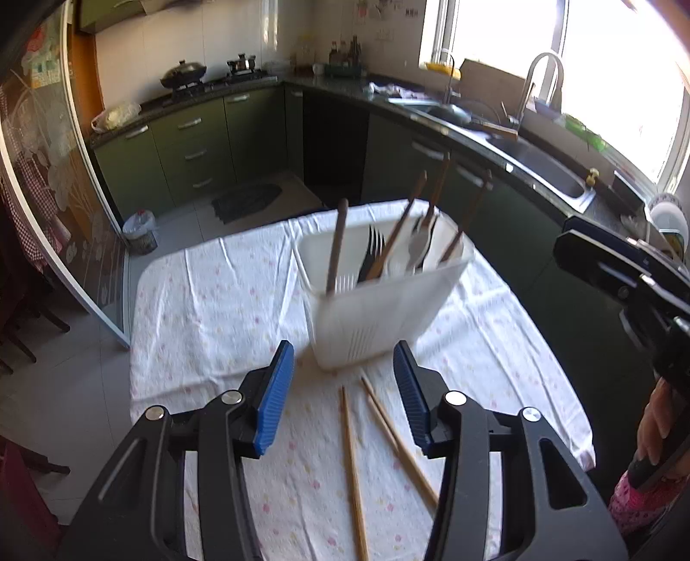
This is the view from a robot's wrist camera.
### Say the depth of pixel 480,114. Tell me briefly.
About 86.4 cm from the camera.

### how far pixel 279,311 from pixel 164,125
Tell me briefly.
About 153.9 cm.

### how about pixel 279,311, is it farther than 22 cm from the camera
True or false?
True

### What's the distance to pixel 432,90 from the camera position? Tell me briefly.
Somewhere near 111.5 cm.

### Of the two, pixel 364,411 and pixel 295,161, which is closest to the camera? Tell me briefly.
Pixel 364,411 is the nearer one.

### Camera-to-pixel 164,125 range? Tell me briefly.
It's 108.6 cm away.

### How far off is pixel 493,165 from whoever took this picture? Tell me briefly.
About 55.9 cm from the camera.

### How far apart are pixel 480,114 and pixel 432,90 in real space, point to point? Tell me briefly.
It comes to 42.4 cm.

